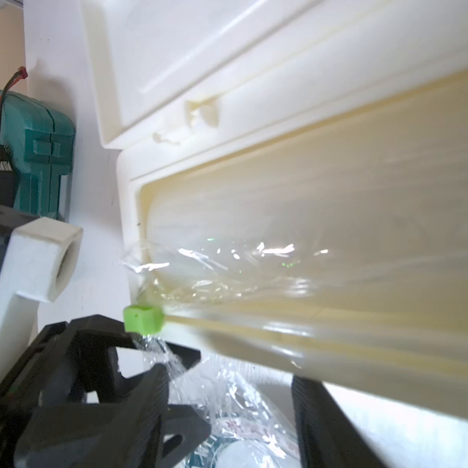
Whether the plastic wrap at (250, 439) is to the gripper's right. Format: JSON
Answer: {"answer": true}
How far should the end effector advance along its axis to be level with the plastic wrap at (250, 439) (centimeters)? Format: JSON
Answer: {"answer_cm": 4.2}
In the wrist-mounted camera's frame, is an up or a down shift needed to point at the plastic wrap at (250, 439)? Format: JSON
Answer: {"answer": "down"}
